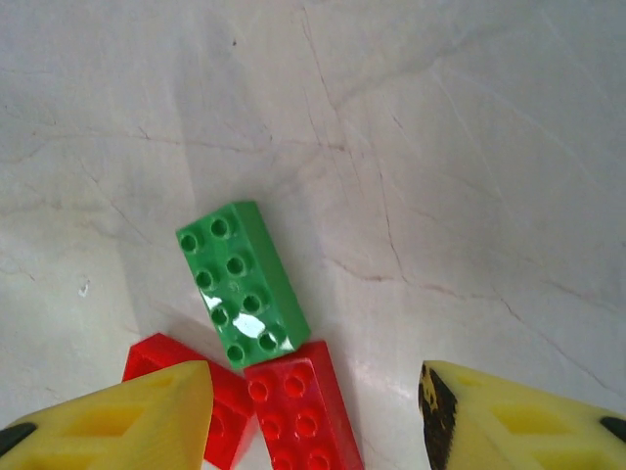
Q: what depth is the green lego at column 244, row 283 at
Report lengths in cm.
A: 15.3 centimeters
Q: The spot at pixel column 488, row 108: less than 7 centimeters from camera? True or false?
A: False
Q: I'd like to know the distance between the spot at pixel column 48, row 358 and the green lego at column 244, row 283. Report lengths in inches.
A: 6.1 inches
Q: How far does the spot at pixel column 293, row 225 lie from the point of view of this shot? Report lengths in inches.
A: 6.5 inches
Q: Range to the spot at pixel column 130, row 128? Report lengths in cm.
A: 18.6 centimeters
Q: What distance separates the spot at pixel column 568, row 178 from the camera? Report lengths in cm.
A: 13.0 centimeters
